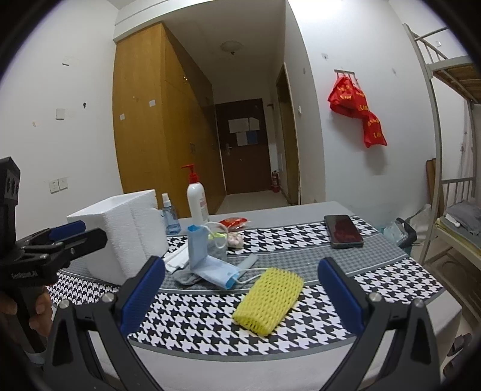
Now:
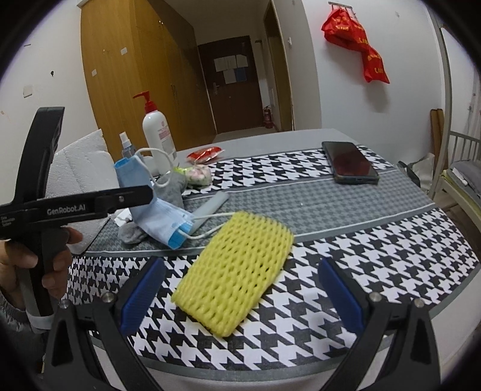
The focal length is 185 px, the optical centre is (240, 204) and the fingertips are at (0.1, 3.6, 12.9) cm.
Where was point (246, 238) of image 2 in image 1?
[277, 282]
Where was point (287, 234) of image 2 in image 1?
[300, 280]
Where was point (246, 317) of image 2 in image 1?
[278, 325]
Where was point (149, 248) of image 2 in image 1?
[203, 289]
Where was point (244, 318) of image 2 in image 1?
[276, 325]
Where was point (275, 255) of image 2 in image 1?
[294, 290]
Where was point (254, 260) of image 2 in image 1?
[282, 293]
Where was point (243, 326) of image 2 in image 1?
[276, 329]
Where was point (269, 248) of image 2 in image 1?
[290, 287]
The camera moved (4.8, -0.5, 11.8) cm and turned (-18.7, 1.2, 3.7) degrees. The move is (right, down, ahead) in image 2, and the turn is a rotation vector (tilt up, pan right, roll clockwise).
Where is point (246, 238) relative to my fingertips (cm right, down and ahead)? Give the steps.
Match in image 1: (277, 282)
Lens distortion: too large to triangulate
Depth by eye: about 15.8 cm
Right of the camera = (x - centre x) * depth / focal length = (246 - 240) * 15.8 / 185 = 0.5 cm
Down from the camera = (y - centre y) * depth / focal length = (238 - 204) * 15.8 / 185 = 2.9 cm
From the fingertips = (right, down, depth) - fingertips = (0.5, 2.9, 15.8) - (0.1, 3.6, 12.9) = (0.4, -0.7, 2.9) cm
Between the fingers? no
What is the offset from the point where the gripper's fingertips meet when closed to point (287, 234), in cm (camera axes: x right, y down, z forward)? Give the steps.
Match in image 1: (300, 280)
Lens distortion: too large to triangulate
Depth by eye: about 16.4 cm
Right of the camera: about 4.3 cm
Down from the camera: about 2.8 cm
From the fingertips = (right, down, depth) - fingertips = (4.3, 2.8, 16.4) - (0.1, 3.6, 12.9) = (4.2, -0.8, 3.5) cm
Between the fingers? no
